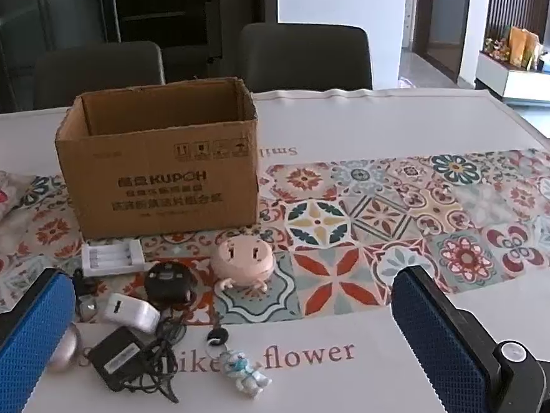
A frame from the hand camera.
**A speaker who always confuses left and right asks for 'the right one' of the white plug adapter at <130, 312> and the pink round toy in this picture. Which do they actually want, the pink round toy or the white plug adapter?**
the white plug adapter

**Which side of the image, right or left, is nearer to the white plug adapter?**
left

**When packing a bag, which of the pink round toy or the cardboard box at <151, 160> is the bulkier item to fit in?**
the cardboard box

